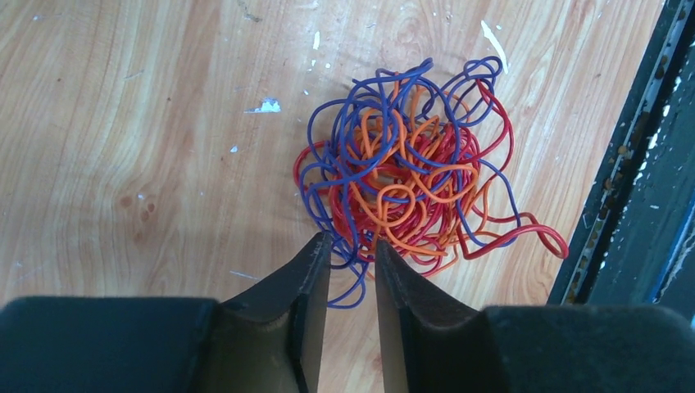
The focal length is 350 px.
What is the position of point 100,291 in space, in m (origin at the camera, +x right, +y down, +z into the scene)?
(-0.130, 0.047, 0.179)

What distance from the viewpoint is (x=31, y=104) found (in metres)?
0.156

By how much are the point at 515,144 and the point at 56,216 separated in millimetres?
257

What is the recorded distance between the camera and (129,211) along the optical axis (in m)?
0.175

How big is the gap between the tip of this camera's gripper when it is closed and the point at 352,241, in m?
0.011

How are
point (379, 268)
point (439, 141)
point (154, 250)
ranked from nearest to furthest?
point (379, 268) < point (439, 141) < point (154, 250)

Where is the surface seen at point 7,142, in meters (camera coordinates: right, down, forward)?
(-0.155, -0.026, 0.157)

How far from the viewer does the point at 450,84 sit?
205 millimetres

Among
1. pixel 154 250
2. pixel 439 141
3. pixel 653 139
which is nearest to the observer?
pixel 439 141

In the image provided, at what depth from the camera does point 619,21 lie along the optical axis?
0.227 m

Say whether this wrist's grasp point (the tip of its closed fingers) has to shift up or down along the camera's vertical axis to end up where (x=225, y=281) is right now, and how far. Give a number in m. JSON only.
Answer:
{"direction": "down", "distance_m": 0.026}

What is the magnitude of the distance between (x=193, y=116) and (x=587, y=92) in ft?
0.798

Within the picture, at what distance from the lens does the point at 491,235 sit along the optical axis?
22.9cm

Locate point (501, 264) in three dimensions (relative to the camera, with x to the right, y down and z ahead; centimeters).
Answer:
(10.2, 4.4, 24.2)

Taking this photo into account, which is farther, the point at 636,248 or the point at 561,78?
the point at 636,248

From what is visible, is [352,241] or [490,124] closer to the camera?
[352,241]

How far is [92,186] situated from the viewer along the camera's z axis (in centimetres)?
16.9

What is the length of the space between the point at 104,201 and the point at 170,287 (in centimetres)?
5.5

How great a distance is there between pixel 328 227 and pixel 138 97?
111 millimetres

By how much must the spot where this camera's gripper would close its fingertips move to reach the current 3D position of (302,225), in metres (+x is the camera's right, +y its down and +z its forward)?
(-0.028, -0.004, 0.051)

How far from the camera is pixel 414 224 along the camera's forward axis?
151 mm

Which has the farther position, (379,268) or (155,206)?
(155,206)

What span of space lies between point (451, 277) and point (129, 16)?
227 mm

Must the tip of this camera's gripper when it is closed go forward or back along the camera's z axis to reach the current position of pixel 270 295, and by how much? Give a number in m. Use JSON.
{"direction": "back", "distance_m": 0.066}

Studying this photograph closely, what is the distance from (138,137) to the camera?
17.0 cm

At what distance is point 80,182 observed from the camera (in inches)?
6.59

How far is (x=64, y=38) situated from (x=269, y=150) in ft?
0.329
